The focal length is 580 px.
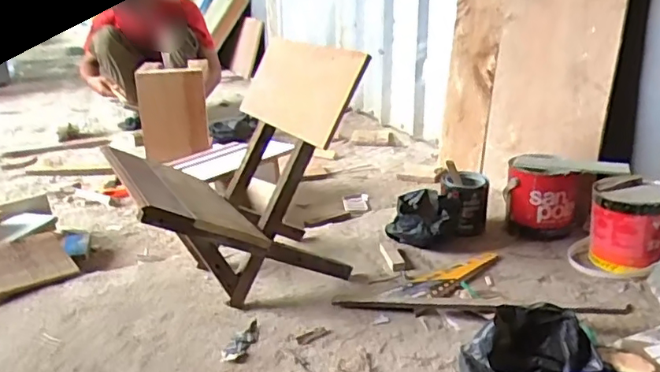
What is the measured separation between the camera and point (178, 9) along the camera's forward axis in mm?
1749

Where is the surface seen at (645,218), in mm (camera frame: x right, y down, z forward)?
(594, 62, 1091)

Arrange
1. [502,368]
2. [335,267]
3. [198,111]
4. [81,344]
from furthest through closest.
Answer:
[198,111] → [335,267] → [81,344] → [502,368]

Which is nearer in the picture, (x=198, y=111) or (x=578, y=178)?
(x=578, y=178)

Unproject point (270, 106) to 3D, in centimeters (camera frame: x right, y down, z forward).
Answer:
(-11.3, -15.1, 110.2)

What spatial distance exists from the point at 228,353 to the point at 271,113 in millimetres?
454

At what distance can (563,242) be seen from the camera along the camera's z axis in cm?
128.8

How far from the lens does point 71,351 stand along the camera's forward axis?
945mm

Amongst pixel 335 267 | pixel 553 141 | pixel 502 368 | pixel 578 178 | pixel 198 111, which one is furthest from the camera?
pixel 198 111

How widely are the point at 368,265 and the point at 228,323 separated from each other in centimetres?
32.2

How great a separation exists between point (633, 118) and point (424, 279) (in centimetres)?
68.8

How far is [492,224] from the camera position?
1354mm

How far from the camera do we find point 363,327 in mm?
988

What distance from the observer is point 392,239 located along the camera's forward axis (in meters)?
1.269

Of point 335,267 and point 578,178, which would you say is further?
point 578,178

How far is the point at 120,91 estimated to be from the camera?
2181 mm

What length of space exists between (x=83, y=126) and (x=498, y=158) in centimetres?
169.4

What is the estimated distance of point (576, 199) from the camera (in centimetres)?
127.5

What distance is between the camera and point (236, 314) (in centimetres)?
103.4

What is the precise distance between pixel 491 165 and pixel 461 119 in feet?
0.924

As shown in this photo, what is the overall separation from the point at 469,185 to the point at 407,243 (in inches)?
7.88

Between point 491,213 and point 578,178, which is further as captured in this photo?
point 491,213

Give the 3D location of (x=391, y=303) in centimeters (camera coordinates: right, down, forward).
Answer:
(11.1, 20.9, 103.6)
